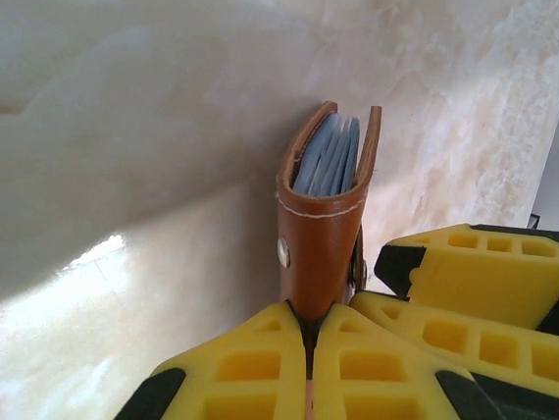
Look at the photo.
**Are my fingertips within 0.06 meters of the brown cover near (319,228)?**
Yes

